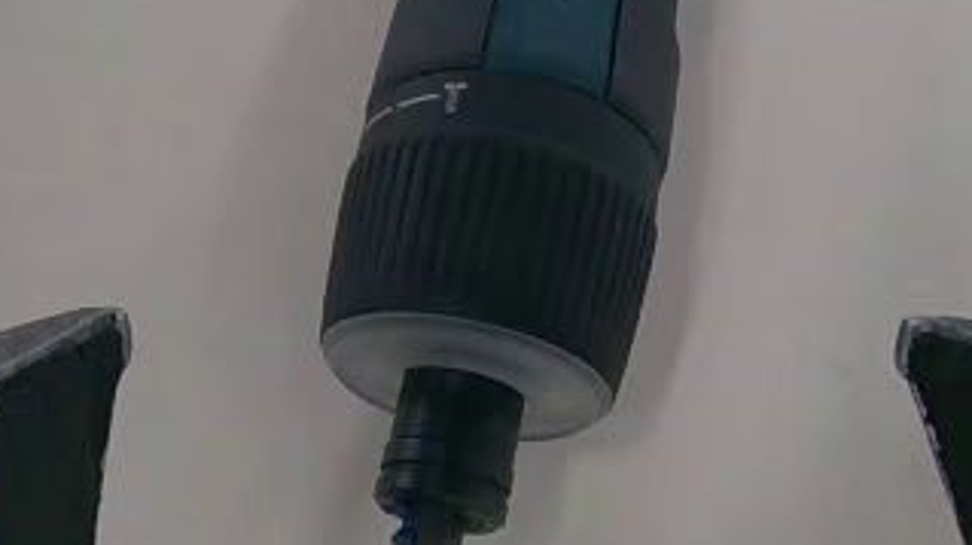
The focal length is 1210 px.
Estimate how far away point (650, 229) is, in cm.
14.6
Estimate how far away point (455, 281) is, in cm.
13.1
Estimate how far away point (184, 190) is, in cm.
16.4
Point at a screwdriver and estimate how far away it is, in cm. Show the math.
Pixel: (495, 220)
Edges: (360, 141), (657, 191)
Apparent size = sqrt((657 - 360)**2 + (191 - 141)**2) = 301 px
Physical size ~ 3.6 cm
Depth = focal length * physical size / apparent size = 1210 * 3.6 / 301 = 14.5 cm
